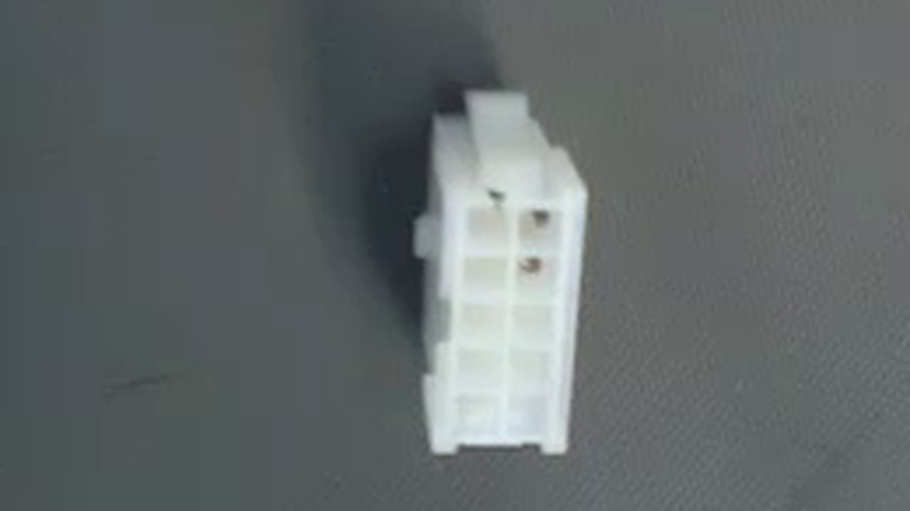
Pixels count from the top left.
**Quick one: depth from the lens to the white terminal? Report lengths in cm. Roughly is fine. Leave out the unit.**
18

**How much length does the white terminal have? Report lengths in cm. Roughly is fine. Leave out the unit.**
3

